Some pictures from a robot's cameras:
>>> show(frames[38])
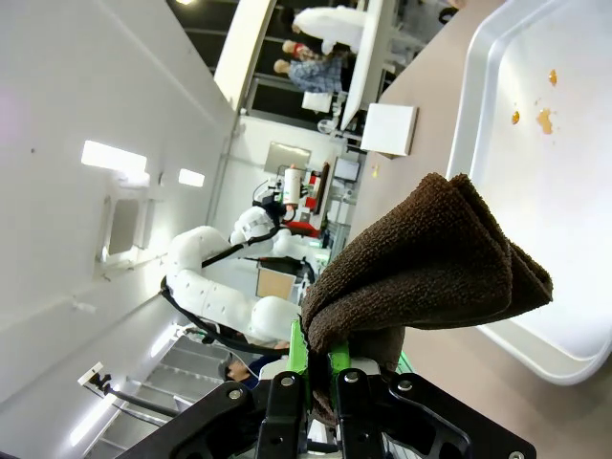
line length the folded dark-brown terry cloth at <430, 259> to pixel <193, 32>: 590 cm
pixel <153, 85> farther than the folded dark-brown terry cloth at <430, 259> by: 282 cm
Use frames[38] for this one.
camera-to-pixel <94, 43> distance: 185 cm
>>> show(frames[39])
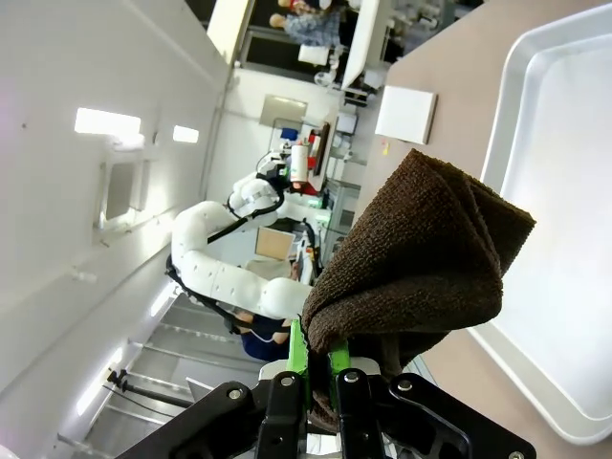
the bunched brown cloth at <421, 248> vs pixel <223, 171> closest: The bunched brown cloth at <421, 248>
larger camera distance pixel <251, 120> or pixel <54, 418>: Pixel <251, 120>
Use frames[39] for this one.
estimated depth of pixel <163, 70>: 322 cm
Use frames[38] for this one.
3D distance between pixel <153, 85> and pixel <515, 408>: 355 cm
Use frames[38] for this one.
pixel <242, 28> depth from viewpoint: 484 cm
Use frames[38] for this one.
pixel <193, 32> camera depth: 468 cm
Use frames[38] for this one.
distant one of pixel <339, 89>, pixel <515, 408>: Pixel <339, 89>
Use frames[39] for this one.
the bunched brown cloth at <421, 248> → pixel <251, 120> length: 618 cm
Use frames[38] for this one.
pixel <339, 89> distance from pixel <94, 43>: 305 cm
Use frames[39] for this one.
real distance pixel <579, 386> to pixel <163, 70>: 396 cm
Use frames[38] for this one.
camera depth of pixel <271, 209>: 126 cm
